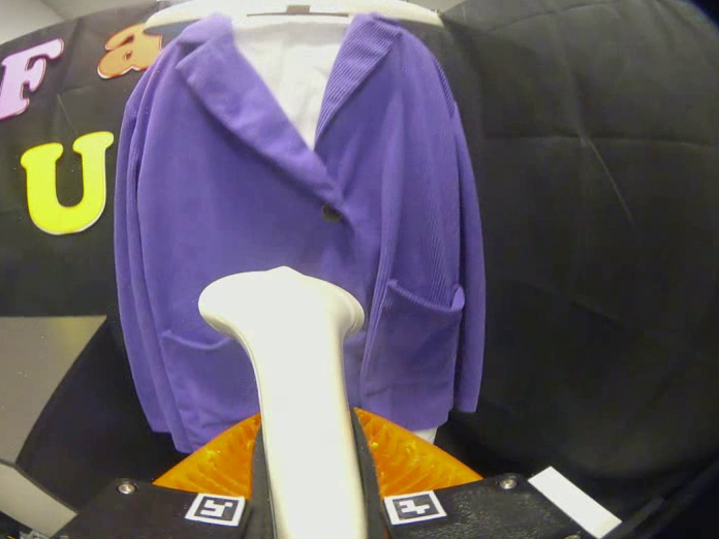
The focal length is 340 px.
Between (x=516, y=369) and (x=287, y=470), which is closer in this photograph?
(x=287, y=470)

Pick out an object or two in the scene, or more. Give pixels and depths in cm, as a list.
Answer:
- patch pocket (413, 339): 34.9 cm
- cream-white garment steamer (300, 401): 11.9 cm
- white garment (294, 73): 28.8 cm
- single dark button (330, 213): 30.8 cm

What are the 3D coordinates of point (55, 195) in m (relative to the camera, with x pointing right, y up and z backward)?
(-0.841, 0.244, -0.642)

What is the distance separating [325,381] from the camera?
12.9 cm

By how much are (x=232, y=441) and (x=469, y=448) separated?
3.204 feet

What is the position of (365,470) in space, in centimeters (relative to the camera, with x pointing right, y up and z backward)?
(0.4, -7.2, -8.9)

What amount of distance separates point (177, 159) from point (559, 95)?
747 millimetres

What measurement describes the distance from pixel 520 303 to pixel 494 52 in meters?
0.74

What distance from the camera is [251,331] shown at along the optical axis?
147 millimetres

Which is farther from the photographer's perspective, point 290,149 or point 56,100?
point 56,100

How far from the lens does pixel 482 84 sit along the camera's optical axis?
73.2 cm

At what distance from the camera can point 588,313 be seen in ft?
1.86

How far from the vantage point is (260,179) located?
0.955 feet

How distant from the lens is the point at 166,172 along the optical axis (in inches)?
10.58

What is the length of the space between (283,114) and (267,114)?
0.059 feet

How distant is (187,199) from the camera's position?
281mm

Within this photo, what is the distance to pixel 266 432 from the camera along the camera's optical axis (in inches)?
4.30
